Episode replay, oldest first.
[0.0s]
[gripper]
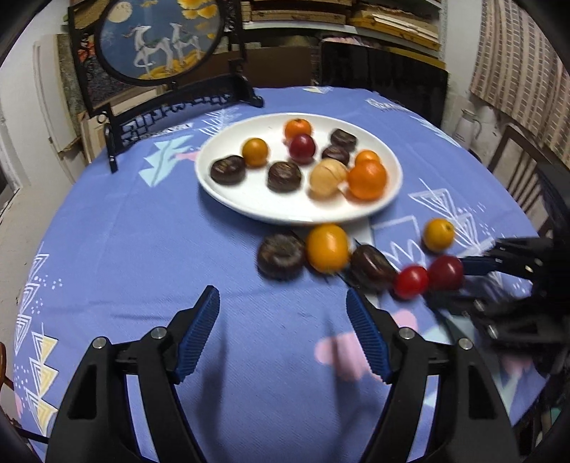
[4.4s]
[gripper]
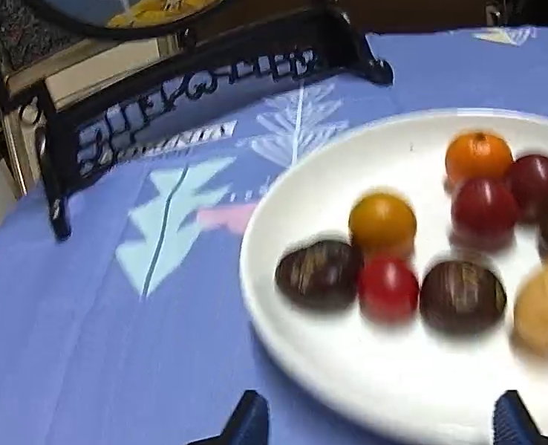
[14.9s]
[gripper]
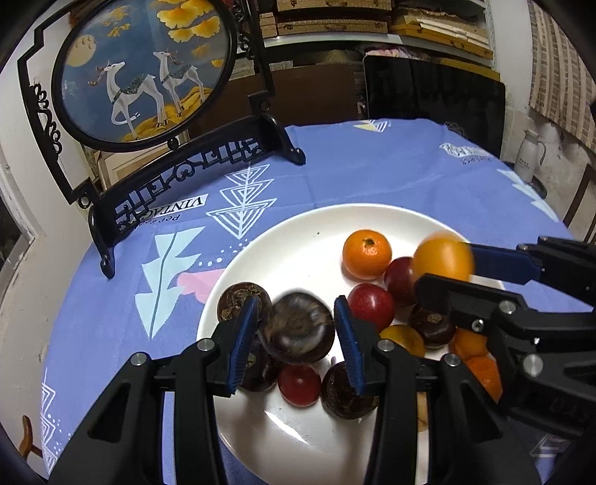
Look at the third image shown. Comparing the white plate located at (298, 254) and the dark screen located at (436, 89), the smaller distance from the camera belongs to the white plate.
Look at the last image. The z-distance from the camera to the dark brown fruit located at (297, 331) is 105 mm.
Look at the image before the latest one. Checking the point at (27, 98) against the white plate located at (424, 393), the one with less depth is the white plate located at (424, 393).
